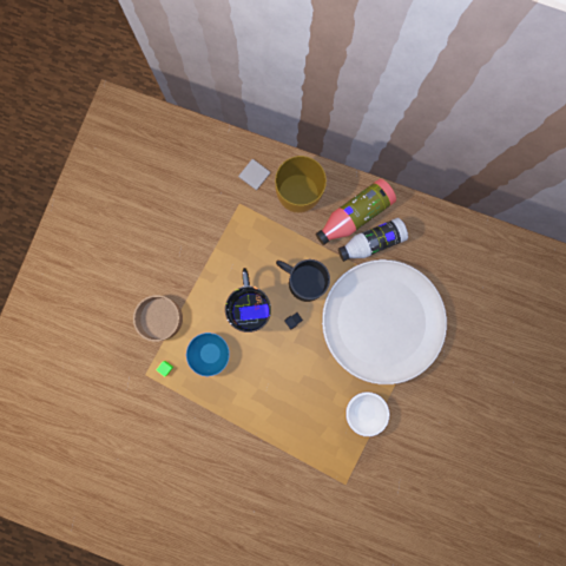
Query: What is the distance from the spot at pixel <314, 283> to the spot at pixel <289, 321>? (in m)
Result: 0.094
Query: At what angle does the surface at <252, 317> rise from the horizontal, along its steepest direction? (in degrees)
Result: 0
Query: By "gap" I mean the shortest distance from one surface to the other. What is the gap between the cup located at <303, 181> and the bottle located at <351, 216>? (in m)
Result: 0.035
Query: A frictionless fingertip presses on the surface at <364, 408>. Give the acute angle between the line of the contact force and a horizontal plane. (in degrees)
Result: 88
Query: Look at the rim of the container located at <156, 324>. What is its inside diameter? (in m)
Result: 0.084
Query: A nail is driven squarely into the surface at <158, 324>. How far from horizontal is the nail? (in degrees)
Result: 90
